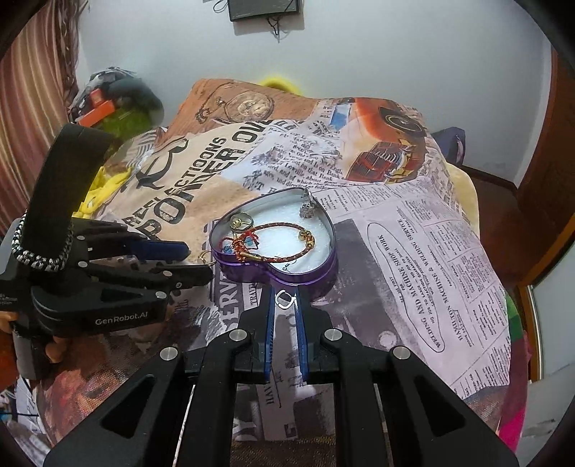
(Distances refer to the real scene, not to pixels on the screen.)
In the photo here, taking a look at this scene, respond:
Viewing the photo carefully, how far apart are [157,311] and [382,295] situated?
153 mm

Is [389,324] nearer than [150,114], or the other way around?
[389,324]

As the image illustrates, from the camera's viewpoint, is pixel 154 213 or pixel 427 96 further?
pixel 427 96

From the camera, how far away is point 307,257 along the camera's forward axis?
0.159 meters

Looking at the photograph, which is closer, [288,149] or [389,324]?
[389,324]

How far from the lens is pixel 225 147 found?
1.038 feet

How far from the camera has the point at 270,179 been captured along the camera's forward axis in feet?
0.858

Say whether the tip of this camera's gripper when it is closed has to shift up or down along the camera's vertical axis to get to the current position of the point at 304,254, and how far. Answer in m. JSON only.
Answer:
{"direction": "up", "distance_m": 0.024}

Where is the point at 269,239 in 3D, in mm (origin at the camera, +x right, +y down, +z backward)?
(-8, 1, -183)

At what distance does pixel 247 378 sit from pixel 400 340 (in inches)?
4.41

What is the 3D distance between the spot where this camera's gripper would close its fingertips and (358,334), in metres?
0.059

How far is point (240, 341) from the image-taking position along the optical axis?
0.242ft

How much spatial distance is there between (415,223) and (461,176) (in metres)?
0.287

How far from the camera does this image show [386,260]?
0.565 feet

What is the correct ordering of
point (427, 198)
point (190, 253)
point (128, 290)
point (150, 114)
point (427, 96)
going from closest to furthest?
point (128, 290)
point (190, 253)
point (427, 198)
point (427, 96)
point (150, 114)

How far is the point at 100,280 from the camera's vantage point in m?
0.099

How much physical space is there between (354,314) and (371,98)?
2.286 feet

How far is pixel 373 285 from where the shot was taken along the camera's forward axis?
0.522 feet

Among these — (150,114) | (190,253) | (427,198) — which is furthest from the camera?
(150,114)

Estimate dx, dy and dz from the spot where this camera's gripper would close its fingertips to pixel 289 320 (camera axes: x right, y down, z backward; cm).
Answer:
(0.5, 2.1, -1.7)

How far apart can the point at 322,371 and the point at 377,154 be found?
0.327m

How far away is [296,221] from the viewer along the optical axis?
7.77 inches

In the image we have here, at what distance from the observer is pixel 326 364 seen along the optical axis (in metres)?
0.066

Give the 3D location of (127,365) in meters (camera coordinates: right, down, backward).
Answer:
(-0.113, 0.095, -0.115)

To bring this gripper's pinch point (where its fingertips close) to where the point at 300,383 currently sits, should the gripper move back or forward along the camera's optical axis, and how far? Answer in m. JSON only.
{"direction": "back", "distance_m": 0.018}

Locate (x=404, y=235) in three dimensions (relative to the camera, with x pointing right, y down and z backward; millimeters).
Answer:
(118, -2, -187)

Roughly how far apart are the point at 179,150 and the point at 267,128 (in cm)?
14.8
